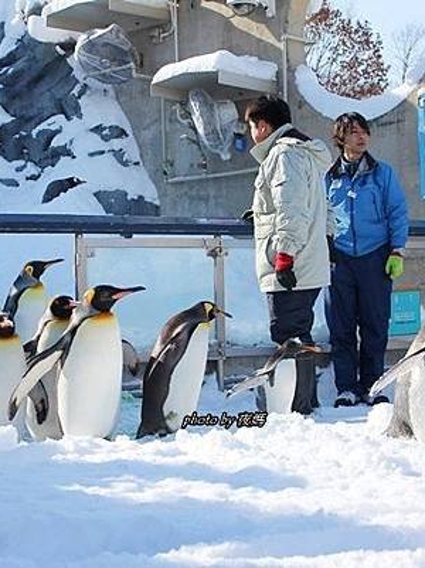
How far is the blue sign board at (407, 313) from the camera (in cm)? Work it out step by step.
Edges: (405, 290), (405, 336)
True size ≈ 28.3 cm
Size in pixels = 336 - 290 = 46 px
Focal length ≈ 1060 px
Distance = focal length · true size / size in pixels = 1060 · 28.3 / 46 = 652.1 cm
